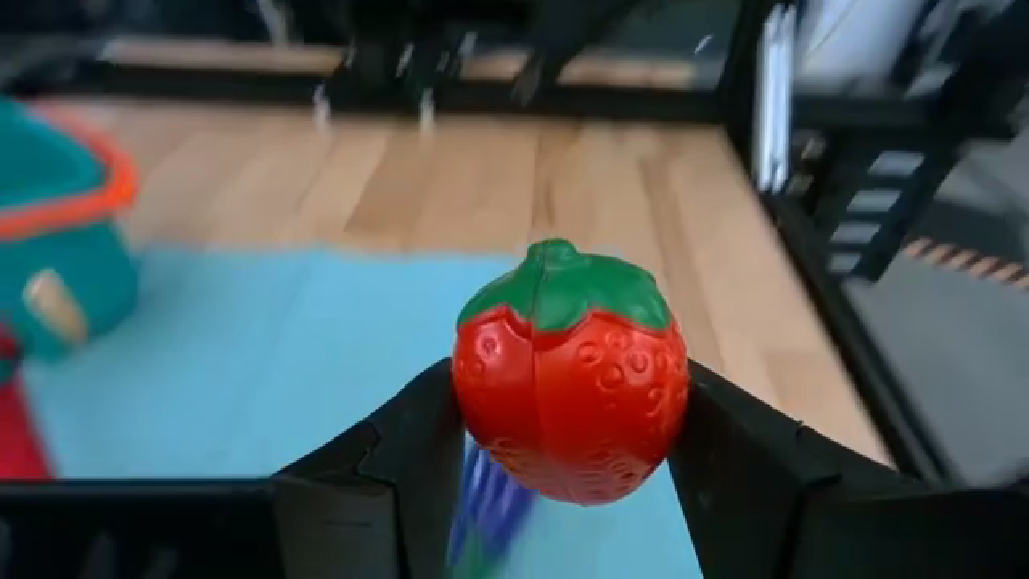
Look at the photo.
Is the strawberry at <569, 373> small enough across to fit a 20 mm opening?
no
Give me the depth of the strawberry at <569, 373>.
Roughly 3.1 in from the viewpoint.
